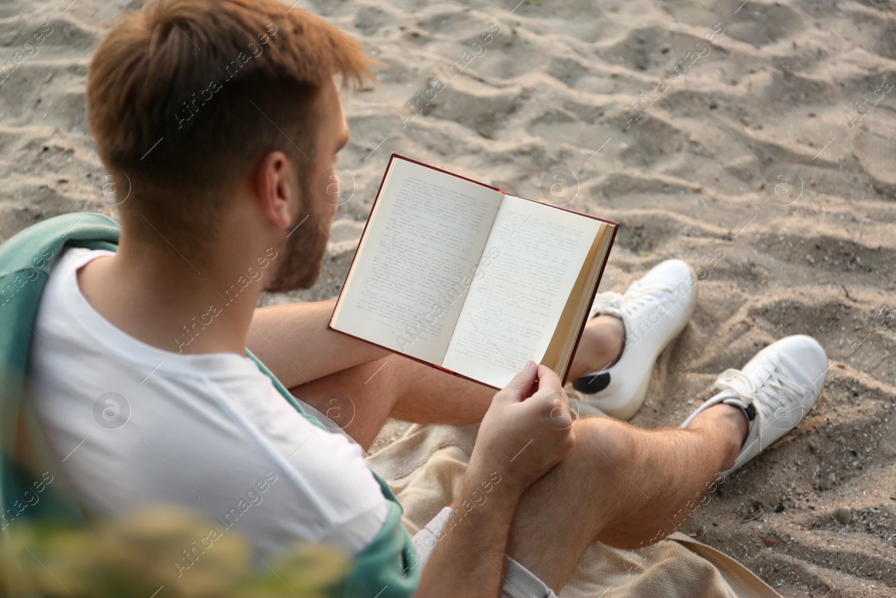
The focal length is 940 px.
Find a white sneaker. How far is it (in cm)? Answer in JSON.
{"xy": [643, 335], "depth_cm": 131.3}
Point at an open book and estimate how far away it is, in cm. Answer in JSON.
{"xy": [472, 274], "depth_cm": 106.8}
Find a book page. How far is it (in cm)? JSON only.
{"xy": [416, 260], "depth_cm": 106.9}
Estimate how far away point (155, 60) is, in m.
0.818
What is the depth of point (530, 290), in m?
1.047
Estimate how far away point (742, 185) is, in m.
1.492
